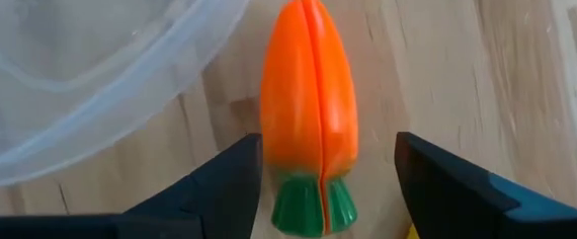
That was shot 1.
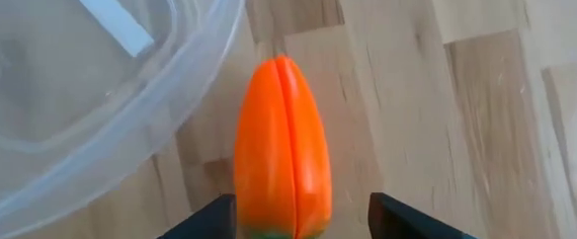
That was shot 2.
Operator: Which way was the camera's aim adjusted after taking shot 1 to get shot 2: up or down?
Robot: up
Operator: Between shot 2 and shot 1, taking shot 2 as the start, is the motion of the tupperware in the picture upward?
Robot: yes
